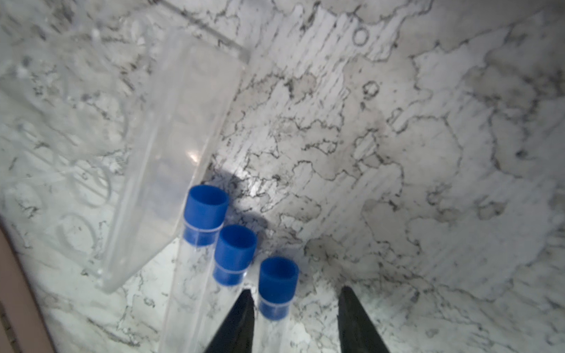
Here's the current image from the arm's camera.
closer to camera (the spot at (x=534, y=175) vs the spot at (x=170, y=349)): spot at (x=534, y=175)
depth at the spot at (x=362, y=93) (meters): 0.077
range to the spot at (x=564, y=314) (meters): 0.083
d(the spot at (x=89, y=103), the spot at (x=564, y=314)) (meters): 0.200
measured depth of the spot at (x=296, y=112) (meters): 0.084
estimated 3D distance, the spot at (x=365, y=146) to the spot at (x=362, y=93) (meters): 0.017
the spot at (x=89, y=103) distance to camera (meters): 0.100
